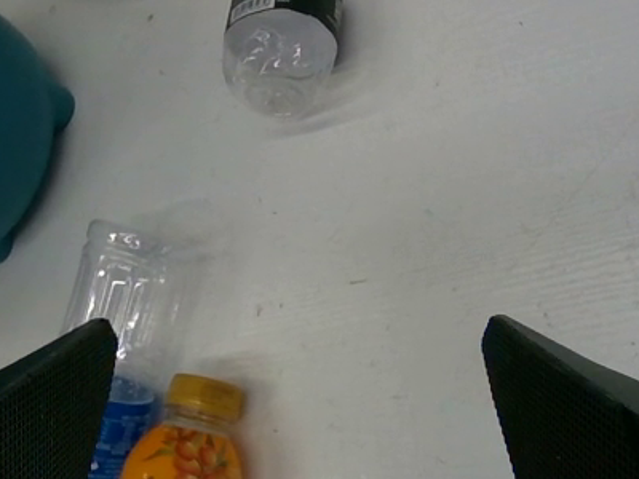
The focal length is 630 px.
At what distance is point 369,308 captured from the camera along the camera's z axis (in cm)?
33.2

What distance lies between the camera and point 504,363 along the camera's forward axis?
135mm

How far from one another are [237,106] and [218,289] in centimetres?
11.6

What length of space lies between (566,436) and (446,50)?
274 mm

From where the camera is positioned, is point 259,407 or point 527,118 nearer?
point 527,118

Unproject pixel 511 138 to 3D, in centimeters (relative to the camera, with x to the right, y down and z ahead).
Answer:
(9.6, -5.1, 31.6)

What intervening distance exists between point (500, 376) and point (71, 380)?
0.09 m

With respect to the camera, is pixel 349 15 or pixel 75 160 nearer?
pixel 349 15

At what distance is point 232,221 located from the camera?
38.1 cm

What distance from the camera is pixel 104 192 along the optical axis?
43.3cm

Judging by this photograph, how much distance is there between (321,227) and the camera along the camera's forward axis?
13.92 inches

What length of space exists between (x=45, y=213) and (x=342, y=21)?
0.25 meters

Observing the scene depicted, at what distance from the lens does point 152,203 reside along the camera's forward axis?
1.349 ft

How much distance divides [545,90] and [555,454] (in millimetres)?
243

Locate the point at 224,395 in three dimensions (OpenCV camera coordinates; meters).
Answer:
(-0.051, 0.083, 0.332)

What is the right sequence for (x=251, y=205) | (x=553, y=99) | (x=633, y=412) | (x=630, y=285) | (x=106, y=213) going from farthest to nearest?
(x=106, y=213) > (x=251, y=205) > (x=553, y=99) > (x=630, y=285) > (x=633, y=412)

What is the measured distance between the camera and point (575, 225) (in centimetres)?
29.5

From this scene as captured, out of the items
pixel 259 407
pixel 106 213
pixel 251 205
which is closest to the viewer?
pixel 259 407

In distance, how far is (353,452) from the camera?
322 millimetres

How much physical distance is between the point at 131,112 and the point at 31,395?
35.9 cm

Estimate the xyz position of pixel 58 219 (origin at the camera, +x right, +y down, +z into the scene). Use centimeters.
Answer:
(-18.8, -1.4, 44.8)

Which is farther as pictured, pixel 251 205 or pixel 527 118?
pixel 251 205

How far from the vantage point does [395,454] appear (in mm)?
312
